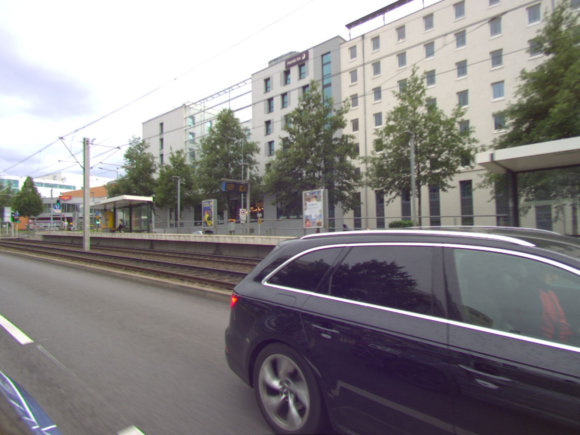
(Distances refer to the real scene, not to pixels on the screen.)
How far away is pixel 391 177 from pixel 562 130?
12185mm

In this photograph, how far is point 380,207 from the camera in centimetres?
3727

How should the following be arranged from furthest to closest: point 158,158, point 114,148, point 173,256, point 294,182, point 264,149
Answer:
1. point 158,158
2. point 264,149
3. point 294,182
4. point 114,148
5. point 173,256

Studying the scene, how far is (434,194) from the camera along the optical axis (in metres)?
33.9

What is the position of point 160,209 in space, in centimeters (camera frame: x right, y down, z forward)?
(-2205, -128, 6286)

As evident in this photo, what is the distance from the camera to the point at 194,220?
6319 centimetres

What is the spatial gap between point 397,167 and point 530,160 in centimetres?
1503

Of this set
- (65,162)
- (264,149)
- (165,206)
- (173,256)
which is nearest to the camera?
(173,256)

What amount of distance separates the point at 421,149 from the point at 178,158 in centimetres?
3528

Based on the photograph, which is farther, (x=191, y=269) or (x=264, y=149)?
(x=264, y=149)

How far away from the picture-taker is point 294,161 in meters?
30.1

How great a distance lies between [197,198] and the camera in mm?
51347

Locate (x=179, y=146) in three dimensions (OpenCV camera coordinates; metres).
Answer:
(-18.89, -11.85, 63.05)

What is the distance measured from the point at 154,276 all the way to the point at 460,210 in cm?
2788

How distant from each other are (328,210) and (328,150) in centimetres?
1562

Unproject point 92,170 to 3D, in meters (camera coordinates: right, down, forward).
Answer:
(-13.53, -3.15, 25.54)

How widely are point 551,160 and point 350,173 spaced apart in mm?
22209

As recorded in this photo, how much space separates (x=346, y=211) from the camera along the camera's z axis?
32682 millimetres

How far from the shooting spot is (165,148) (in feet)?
217

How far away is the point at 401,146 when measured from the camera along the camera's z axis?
96.3 ft

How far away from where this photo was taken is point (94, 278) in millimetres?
10217

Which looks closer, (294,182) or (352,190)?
(294,182)

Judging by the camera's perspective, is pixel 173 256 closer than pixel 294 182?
Yes
